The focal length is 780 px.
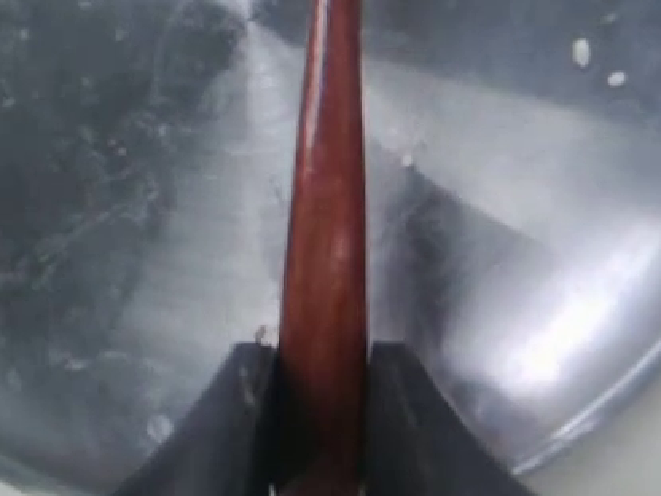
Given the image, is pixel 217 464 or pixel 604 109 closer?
pixel 217 464

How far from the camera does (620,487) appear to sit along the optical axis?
16.2 cm

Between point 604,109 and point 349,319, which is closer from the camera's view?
point 349,319

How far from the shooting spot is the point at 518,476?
0.156 m

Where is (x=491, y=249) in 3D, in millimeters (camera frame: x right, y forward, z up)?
(32, 156, 0)

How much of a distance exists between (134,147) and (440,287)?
2.65 inches

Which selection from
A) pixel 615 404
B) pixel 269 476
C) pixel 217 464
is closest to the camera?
pixel 217 464

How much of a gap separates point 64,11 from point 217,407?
9.5 cm

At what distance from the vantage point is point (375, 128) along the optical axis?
15.4 centimetres

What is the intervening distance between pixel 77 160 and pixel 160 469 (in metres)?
0.091

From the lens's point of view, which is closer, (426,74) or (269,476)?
(269,476)

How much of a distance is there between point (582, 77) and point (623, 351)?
0.171 ft

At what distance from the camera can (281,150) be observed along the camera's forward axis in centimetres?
15.4

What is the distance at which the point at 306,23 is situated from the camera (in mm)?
149

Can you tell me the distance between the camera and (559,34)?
0.148 metres

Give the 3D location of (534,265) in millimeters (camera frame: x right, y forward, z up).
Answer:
(40, 154, -3)

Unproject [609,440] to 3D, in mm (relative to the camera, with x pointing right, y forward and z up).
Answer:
(55, 161, -38)

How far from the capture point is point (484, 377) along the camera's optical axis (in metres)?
0.157

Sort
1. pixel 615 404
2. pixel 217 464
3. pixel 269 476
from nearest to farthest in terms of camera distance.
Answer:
pixel 217 464
pixel 269 476
pixel 615 404

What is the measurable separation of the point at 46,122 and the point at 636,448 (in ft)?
0.441

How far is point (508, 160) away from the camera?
6.01 inches

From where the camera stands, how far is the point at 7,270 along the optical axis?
0.162 meters
